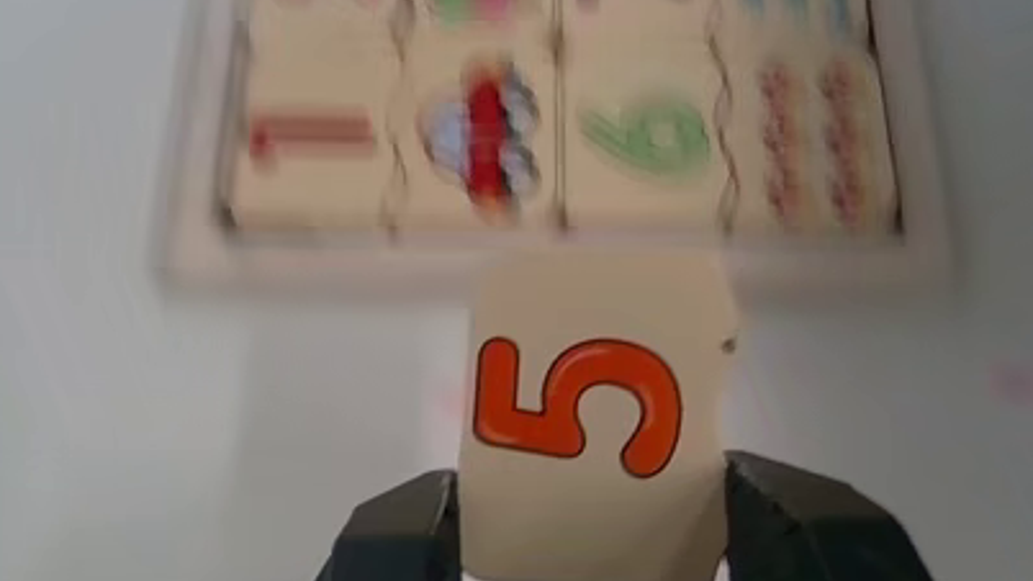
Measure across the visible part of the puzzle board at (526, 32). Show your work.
Actual span ~ 12.7 cm
Opposite edges: (201, 32), (916, 32)
Apparent span = 916 - 201 = 715 px
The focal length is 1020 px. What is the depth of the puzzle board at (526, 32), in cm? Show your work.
Depth = focal length * actual span / apparent span = 1020 * 12.7 / 715 = 18.1 cm
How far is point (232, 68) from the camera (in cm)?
17.5
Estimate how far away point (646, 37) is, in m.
0.177
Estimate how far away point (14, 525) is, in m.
0.151
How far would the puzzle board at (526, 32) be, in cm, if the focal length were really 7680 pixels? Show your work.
Depth = focal length * actual span / apparent span = 7680 * 12.7 / 715 = 136.4 cm
